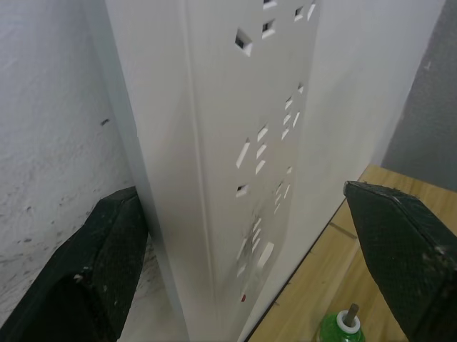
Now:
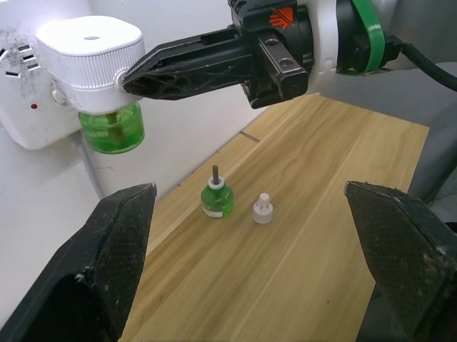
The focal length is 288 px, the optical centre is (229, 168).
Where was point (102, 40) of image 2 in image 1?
hidden
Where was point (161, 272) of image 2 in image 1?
out of view
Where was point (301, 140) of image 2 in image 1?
hidden
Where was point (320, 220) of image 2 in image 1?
out of view
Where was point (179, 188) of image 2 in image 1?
[277, 308]
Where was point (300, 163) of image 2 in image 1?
hidden
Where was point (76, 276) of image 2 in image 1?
on the gripper
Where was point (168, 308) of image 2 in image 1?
out of view
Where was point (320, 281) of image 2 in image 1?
out of view
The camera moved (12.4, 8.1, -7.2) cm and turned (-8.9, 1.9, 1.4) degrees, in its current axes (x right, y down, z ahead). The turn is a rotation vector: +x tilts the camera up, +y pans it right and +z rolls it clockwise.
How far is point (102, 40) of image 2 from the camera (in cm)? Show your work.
Match in image 1: hidden, so can't triangulate
Estimated depth ≈ 15.9 cm
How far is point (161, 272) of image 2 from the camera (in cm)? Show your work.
Match in image 1: out of view, so can't triangulate
Estimated depth ≈ 33.1 cm
